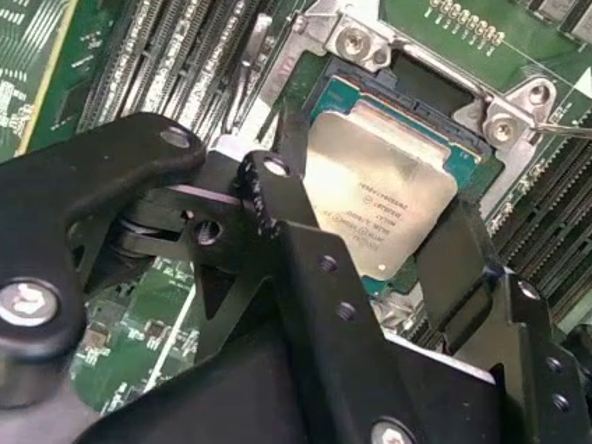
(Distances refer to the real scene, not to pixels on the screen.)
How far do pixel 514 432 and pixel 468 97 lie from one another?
95 mm

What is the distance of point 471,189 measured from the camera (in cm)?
15.8

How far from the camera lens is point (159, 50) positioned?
144 mm

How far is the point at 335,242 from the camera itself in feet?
0.30

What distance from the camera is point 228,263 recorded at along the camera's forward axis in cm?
11.0

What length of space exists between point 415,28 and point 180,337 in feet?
0.41

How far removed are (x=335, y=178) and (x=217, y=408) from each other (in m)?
0.09

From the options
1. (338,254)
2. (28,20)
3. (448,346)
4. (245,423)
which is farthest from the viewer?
(28,20)

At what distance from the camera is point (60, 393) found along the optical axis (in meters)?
0.07

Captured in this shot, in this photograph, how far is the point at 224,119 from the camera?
6.00 inches

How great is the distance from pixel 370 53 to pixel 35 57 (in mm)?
88

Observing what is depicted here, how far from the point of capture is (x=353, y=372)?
2.68 inches

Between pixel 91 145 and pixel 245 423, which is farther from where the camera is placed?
pixel 91 145

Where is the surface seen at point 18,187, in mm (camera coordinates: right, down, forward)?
(-37, -5, 77)

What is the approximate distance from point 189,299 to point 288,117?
7.7 cm

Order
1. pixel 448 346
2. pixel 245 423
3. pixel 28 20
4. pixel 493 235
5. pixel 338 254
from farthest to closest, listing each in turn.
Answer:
pixel 493 235
pixel 28 20
pixel 448 346
pixel 338 254
pixel 245 423

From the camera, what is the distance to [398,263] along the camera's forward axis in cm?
15.4

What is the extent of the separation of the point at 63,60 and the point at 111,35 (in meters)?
0.03

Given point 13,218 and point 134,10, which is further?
point 134,10

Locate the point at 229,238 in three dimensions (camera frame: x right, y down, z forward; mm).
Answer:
(-13, 3, 107)

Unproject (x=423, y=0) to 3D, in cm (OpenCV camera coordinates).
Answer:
(3.2, -5.6, 13.6)

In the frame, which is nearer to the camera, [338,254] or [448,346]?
[338,254]

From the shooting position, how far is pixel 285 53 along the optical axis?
143 millimetres
